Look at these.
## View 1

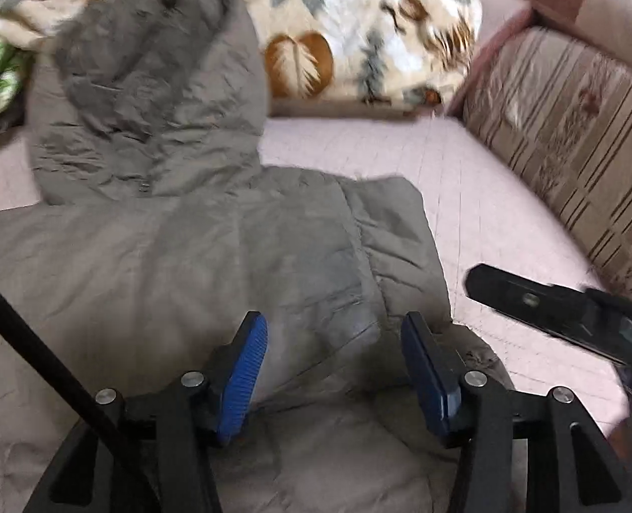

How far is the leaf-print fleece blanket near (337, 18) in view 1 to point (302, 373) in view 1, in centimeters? approximately 47.3 cm
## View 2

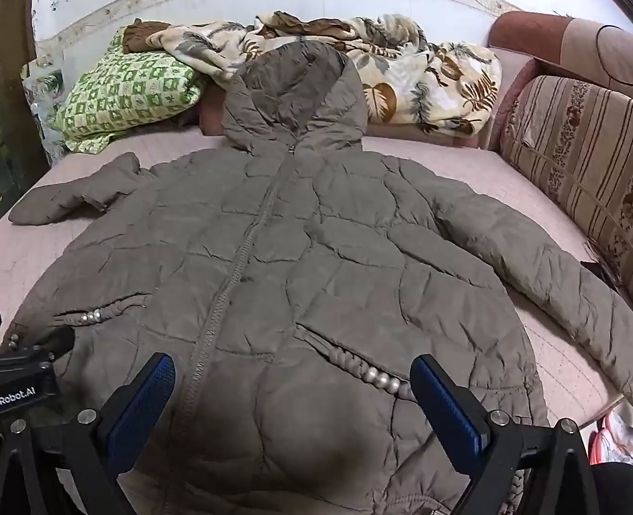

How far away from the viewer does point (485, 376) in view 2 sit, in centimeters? approximately 17.7 cm
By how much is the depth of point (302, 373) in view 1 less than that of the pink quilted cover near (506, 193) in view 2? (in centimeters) 29.5 cm
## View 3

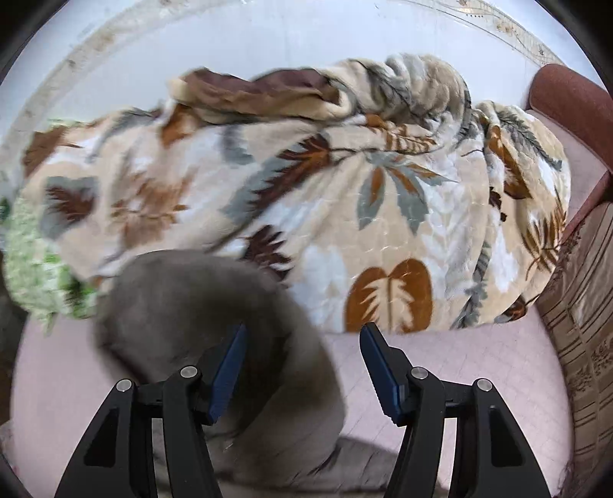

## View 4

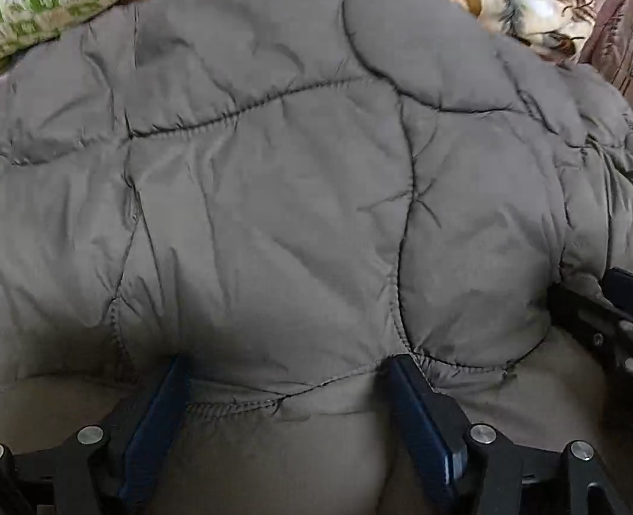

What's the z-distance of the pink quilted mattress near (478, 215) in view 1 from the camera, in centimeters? approximately 38.9 cm
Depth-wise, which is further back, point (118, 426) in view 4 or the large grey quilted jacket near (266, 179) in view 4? the large grey quilted jacket near (266, 179) in view 4
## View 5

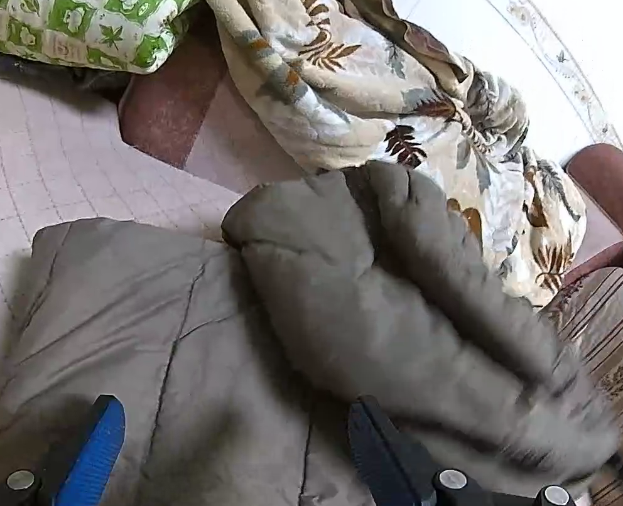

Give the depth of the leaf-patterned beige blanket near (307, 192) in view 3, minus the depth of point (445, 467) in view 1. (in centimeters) 8.4 cm
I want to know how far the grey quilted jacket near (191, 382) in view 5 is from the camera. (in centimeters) approximately 14.5 cm
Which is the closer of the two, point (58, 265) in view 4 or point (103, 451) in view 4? point (103, 451) in view 4
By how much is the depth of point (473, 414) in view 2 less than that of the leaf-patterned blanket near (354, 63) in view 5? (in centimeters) 40.2 cm
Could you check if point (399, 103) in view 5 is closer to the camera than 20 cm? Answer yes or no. no
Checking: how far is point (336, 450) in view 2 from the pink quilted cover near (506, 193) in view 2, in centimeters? approximately 56.6 cm
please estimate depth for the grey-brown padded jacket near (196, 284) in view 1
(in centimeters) approximately 19.9 cm
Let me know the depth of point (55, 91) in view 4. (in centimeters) approximately 12.3 cm
